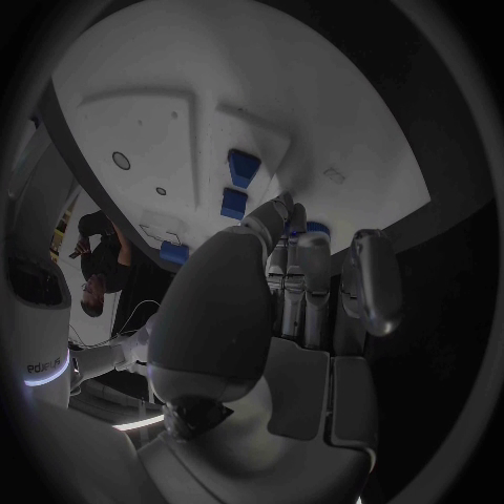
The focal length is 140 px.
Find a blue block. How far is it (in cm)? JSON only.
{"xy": [244, 167], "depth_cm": 9.1}
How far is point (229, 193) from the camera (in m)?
0.12
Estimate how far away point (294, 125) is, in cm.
7.8
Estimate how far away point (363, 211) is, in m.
0.13
